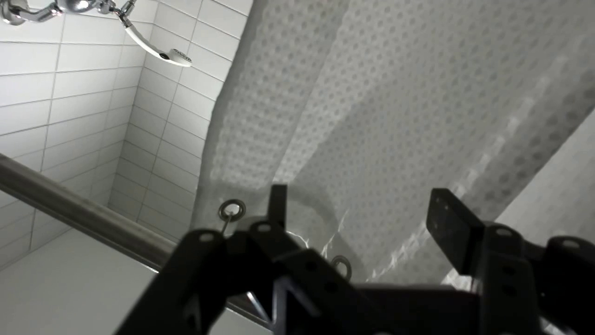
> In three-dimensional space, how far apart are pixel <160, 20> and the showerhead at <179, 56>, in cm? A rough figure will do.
23 centimetres
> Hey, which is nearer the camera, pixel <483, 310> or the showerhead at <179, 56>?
Pixel <483, 310>
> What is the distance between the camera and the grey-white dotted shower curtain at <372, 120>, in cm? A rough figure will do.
24 centimetres
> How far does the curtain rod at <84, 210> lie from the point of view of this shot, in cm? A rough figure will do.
28 centimetres
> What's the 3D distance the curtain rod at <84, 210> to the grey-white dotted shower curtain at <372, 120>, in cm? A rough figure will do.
24 centimetres
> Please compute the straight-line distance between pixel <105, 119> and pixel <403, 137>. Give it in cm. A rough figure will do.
116 centimetres
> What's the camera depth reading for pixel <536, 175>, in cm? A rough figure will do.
18 centimetres
